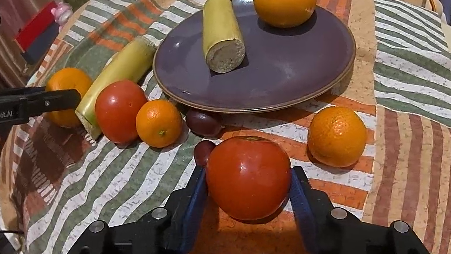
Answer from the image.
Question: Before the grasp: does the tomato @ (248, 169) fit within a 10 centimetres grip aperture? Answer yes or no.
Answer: Yes

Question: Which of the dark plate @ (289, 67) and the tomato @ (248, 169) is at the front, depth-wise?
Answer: tomato

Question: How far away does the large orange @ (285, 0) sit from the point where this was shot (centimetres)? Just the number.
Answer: 18.2

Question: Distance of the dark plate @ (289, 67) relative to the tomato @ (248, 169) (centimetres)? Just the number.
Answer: 11.1

